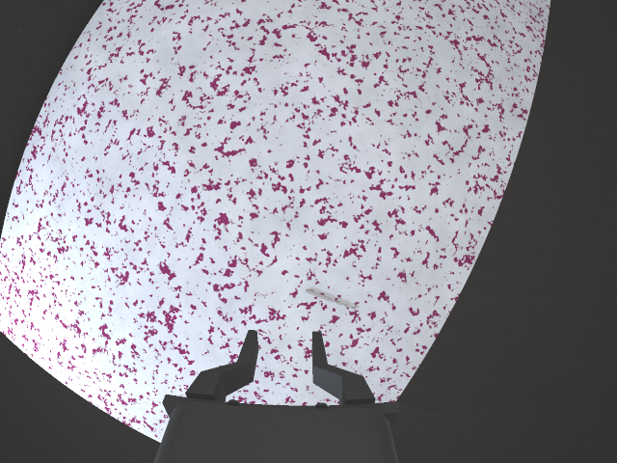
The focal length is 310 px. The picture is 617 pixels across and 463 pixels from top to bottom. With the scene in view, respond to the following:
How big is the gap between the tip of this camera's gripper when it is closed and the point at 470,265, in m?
0.38

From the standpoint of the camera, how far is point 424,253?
0.43 metres

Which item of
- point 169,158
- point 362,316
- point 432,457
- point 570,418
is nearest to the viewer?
point 169,158

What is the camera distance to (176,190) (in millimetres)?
396

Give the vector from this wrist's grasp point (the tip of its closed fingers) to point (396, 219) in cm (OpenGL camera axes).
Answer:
(13.4, 7.6, -25.7)

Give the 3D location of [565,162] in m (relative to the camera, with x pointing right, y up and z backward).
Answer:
(1.251, 0.336, -1.140)

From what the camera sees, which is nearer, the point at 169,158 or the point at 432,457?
the point at 169,158

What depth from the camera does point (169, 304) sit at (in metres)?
0.41

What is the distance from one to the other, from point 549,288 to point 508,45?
4.185ft

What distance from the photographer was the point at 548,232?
1.16 meters

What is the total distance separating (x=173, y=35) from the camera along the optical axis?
375 mm

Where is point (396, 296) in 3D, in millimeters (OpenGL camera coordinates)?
(126, -93, -428)

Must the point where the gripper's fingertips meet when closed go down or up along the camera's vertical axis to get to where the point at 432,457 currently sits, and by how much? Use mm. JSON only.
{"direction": "down", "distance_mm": 1093}

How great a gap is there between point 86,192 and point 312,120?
1.153 feet

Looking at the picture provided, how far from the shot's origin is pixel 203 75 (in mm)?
385

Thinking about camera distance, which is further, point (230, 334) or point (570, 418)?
point (570, 418)

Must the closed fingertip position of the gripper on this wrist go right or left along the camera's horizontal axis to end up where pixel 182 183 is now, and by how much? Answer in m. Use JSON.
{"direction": "left", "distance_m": 0.157}

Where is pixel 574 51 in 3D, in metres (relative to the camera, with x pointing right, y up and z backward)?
(1.497, 1.014, -1.101)

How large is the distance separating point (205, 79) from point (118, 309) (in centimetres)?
36.0

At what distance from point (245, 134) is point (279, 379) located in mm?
351

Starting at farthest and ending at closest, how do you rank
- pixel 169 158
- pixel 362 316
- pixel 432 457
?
pixel 432 457
pixel 362 316
pixel 169 158

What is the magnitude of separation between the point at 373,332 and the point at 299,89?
357mm

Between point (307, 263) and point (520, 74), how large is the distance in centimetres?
49.1

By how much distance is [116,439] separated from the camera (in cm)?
110.5

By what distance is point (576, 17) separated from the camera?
42.81 inches

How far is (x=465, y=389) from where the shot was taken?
119.0cm

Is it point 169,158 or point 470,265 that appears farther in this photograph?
point 470,265
